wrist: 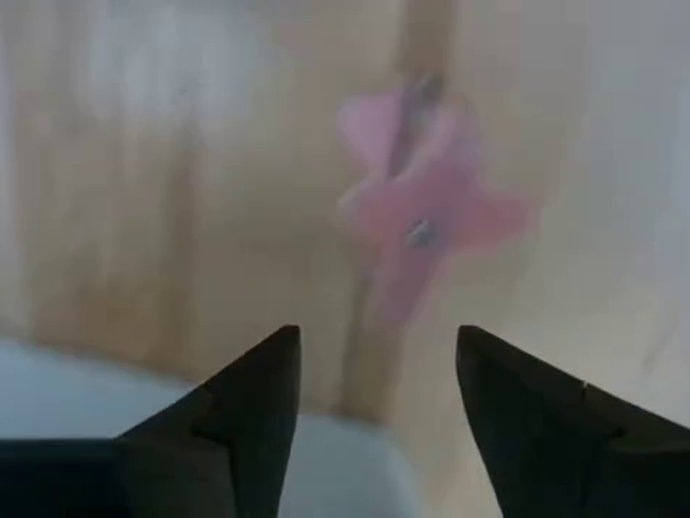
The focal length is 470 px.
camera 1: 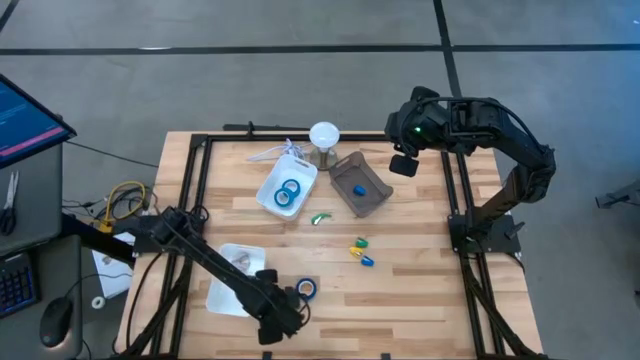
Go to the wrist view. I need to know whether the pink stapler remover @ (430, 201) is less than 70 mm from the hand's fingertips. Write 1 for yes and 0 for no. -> 1
